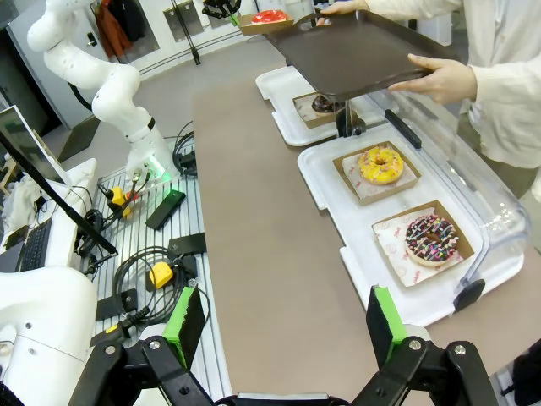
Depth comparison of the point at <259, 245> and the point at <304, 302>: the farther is the point at <259, 245>.
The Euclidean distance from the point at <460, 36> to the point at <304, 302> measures 395.3 cm.
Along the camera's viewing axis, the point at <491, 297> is 40.4 cm out.
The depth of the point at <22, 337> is 27.7 cm.
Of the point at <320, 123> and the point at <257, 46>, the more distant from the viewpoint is the point at <257, 46>.
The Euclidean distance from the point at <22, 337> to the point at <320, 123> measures 76.7 cm.
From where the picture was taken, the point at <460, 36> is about 281.1 cm away.
